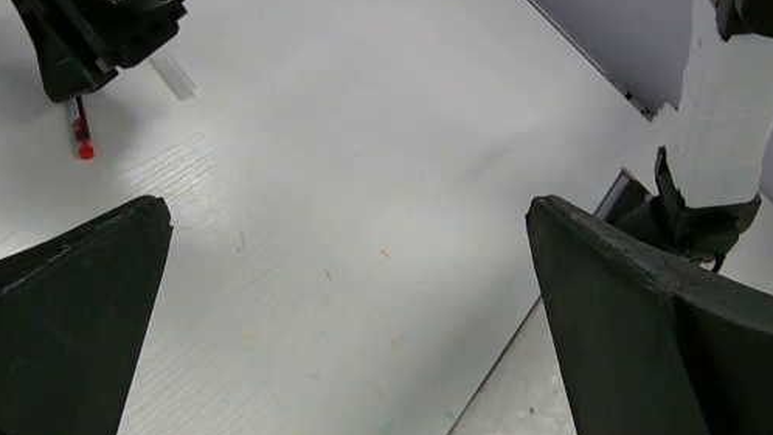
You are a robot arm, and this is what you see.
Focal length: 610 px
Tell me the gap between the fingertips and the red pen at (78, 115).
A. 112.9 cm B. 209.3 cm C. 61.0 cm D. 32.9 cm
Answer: D
